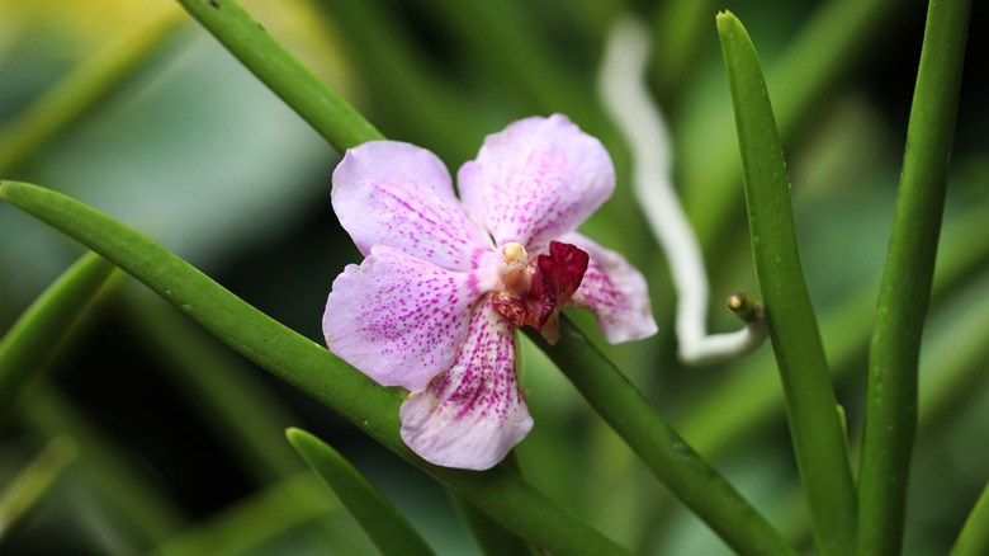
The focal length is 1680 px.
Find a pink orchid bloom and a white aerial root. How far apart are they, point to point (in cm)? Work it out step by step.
Pink orchid bloom: pixel (473, 277), depth ≈ 25.7 cm
White aerial root: pixel (667, 203), depth ≈ 36.7 cm
Offset across the image ≈ 4.4 cm
Depth offset = 36.7 − 25.7 = 11.0 cm
Distance = √(offset across the image² + depth offset²) = √(4.4² + 11.0²) = 11.8 cm
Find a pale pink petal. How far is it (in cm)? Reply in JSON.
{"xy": [471, 401], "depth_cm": 25.4}
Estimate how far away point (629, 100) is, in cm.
40.9
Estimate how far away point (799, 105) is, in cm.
41.1
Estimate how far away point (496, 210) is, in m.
0.26
